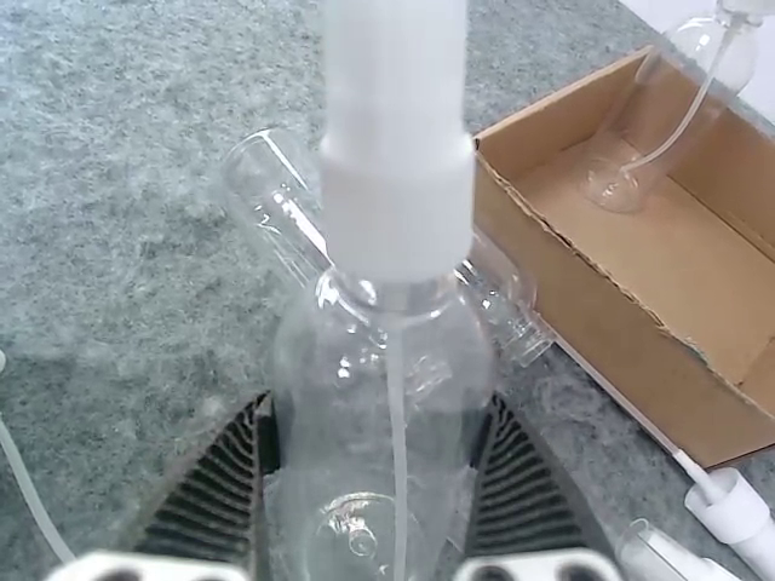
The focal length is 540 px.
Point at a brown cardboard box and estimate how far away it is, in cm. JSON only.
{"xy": [660, 293], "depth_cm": 27.2}
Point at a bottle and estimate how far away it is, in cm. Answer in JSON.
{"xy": [658, 118], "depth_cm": 28.0}
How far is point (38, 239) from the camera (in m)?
0.21
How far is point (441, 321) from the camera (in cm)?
9.8
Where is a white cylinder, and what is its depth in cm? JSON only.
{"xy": [396, 150], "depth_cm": 7.3}
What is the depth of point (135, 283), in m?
0.21
